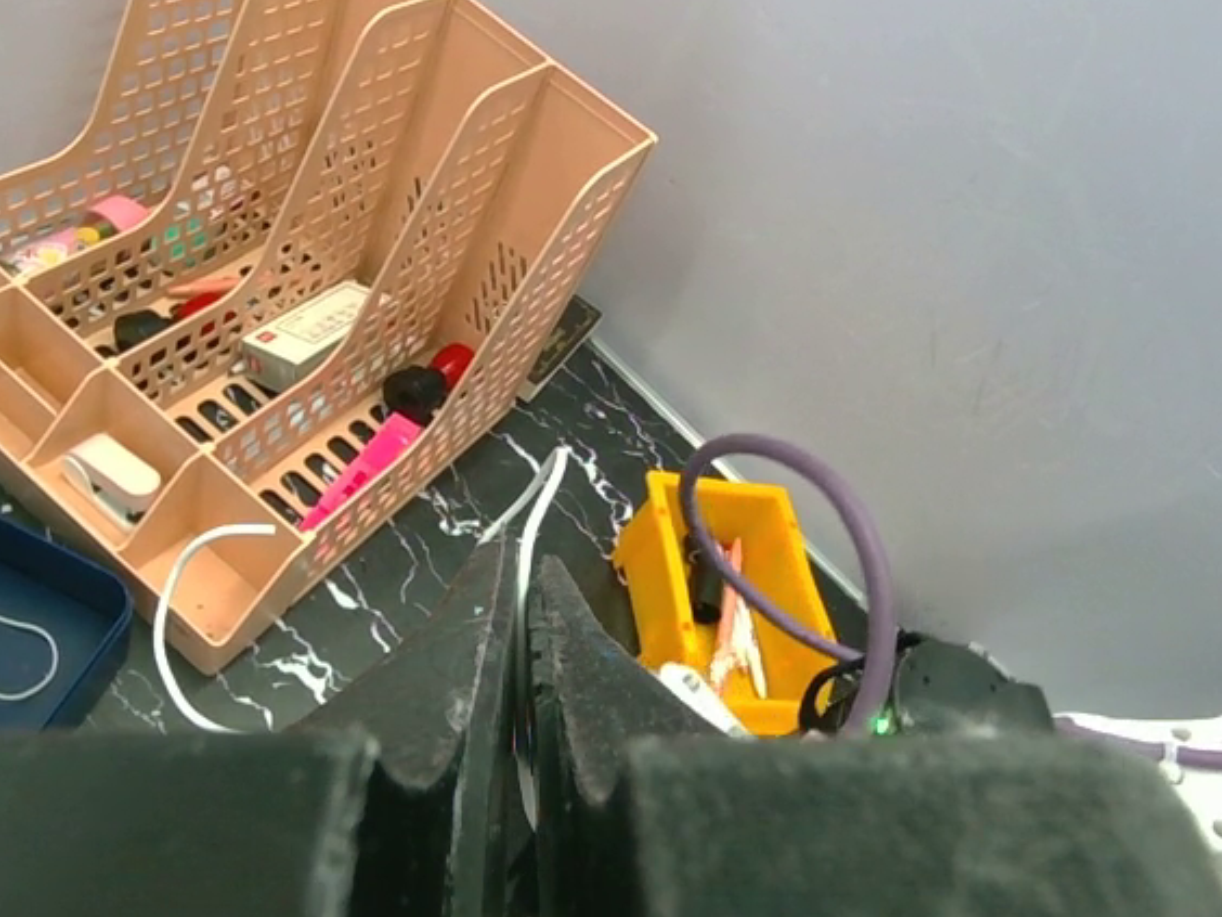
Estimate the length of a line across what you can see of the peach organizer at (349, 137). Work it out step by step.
Real size ≈ 41.4 cm
Edge pixels: (5, 485), (483, 7)
Size in pixels = √((483 − 5)² + (485 − 7)²) = 676 px
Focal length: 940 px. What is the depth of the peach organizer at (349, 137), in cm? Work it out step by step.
Depth = focal length × real size ÷ size in pixels = 940 × 41.4 ÷ 676 = 57.6 cm
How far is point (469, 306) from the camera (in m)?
0.72
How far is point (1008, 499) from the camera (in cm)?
71.0
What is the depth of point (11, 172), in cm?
60.8
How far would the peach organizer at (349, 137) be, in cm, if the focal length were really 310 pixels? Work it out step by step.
Depth = focal length × real size ÷ size in pixels = 310 × 41.4 ÷ 676 = 19.0 cm
